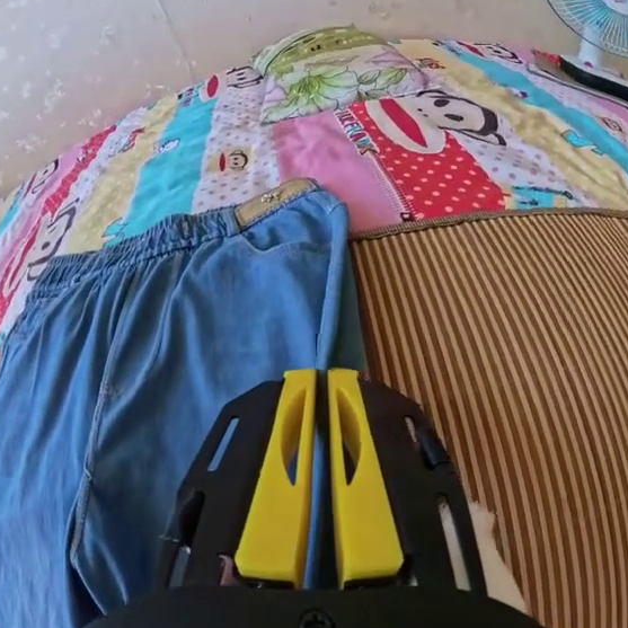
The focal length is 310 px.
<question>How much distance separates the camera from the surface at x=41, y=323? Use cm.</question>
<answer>Approximately 25.5 cm.</answer>
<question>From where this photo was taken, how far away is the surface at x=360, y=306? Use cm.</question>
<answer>Approximately 22.4 cm.</answer>
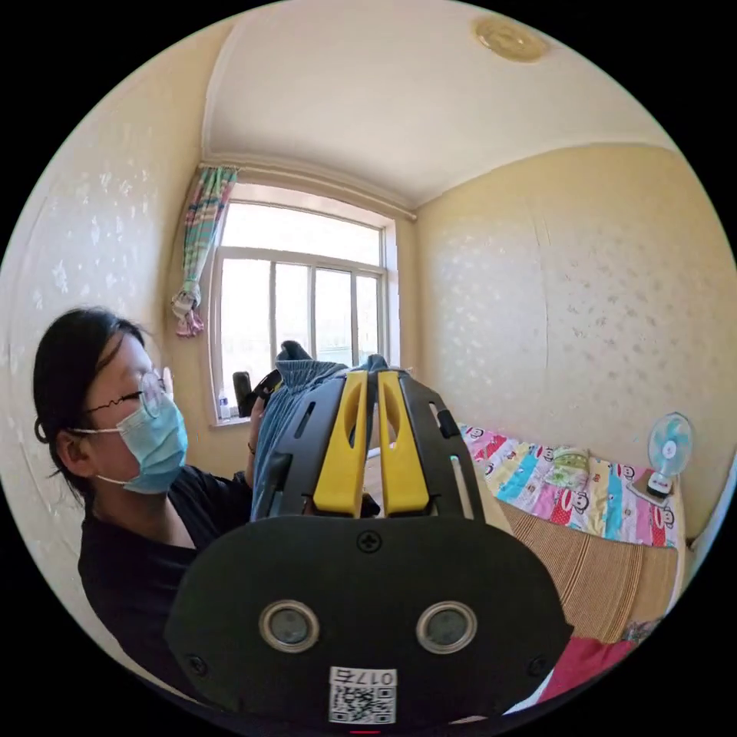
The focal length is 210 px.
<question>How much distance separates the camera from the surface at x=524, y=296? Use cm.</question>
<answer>Approximately 126.2 cm.</answer>
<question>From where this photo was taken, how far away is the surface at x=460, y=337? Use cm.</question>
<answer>Approximately 179.9 cm.</answer>
